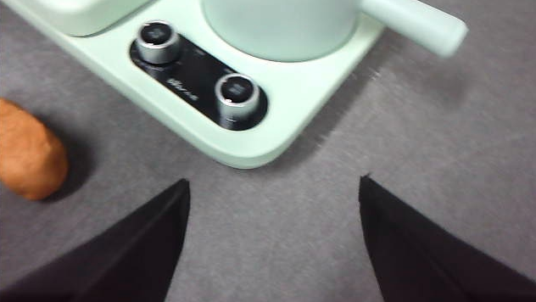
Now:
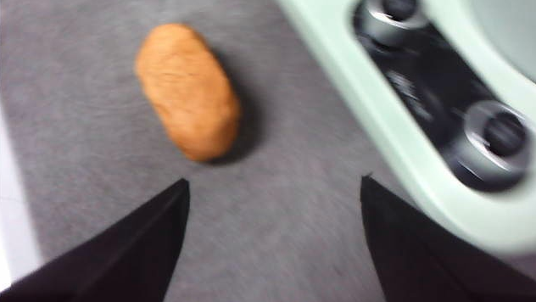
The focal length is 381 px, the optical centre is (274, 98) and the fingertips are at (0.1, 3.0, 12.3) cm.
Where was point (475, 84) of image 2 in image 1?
[224, 69]
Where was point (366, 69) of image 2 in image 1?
[150, 83]
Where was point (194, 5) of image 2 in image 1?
[10, 85]
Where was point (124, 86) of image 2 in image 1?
out of view
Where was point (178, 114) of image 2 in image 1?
[6, 162]
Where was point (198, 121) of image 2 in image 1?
[25, 160]
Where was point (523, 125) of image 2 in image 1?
[247, 81]
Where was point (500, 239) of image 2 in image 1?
[265, 149]
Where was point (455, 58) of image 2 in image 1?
[210, 58]
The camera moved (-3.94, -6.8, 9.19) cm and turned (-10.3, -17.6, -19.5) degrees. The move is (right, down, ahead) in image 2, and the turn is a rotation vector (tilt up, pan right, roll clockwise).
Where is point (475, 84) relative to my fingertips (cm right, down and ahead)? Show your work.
In image 1: (224, 69)
Lens distortion: small
Corrected for the turn = (224, 69) rotated by (10.3, 17.6, 19.5) degrees = (366, 3)
Parallax in x = 366 - 475 = -109 px
Pixels from centre = 366 - 274 = 92 px
Depth = (focal length * move right - pixels from centre * move ahead) / parallax = (381 * (-3.94) - 92 * 9.19) / (-109) = (-1501.14 - 845.48) / (-109) = -2346.62 / (-109) = 21.5 cm
Right of the camera = (x - centre x) * depth / focal length = (475 - 274) * 21.5 / 381 = 11.3 cm
Down from the camera = (y - centre y) * depth / focal length = (84 - 98) * 21.5 / 381 = -0.8 cm
From the fingertips = (right, down, depth) - fingertips = (11.3, -0.8, 21.5) - (0.1, 3.0, 12.3) = (11.2, -3.8, 9.2) cm
Between the fingers? no
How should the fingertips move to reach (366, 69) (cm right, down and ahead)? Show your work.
In image 1: (150, 83)
Lens distortion: small
Corrected for the turn = (150, 83) rotated by (10.3, 17.6, 19.5) degrees = (291, -4)
Parallax in x = 291 - 366 = -75 px
Pixels from centre = 291 - 274 = 17 px
Depth = (focal length * move right - pixels from centre * move ahead) / parallax = (381 * (-3.94) - 17 * 9.19) / (-75) = (-1501.14 - 156.23) / (-75) = -1657.37 / (-75) = 22.1 cm
Right of the camera = (x - centre x) * depth / focal length = (366 - 274) * 22.1 / 381 = 5.3 cm
Down from the camera = (y - centre y) * depth / focal length = (69 - 98) * 22.1 / 381 = -1.7 cm
From the fingertips = (right, down, depth) - fingertips = (5.3, -1.7, 22.1) - (0.1, 3.0, 12.3) = (5.2, -4.7, 9.8) cm
Between the fingers? no
